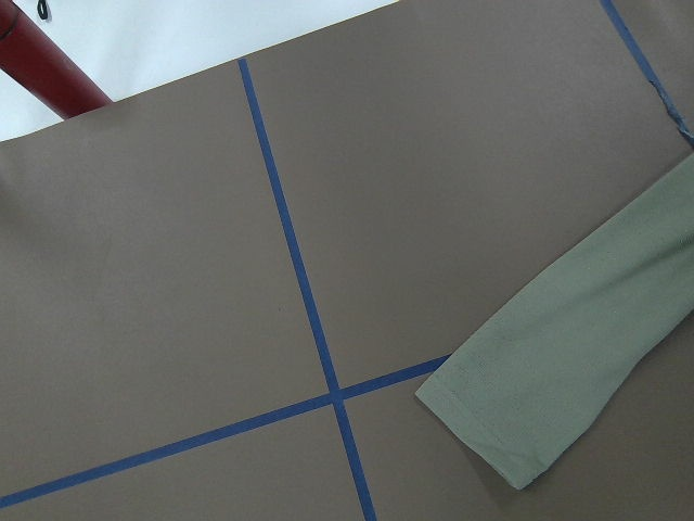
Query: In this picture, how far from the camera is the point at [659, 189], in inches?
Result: About 18.9 in from the camera.
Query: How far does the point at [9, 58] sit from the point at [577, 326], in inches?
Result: Around 25.7 in, point to point.
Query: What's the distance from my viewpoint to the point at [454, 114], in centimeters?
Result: Estimated at 53.4 cm.
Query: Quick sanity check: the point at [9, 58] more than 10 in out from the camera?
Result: Yes.
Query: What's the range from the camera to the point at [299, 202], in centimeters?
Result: The point at [299, 202] sits about 53.1 cm away.
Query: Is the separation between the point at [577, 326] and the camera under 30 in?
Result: Yes.
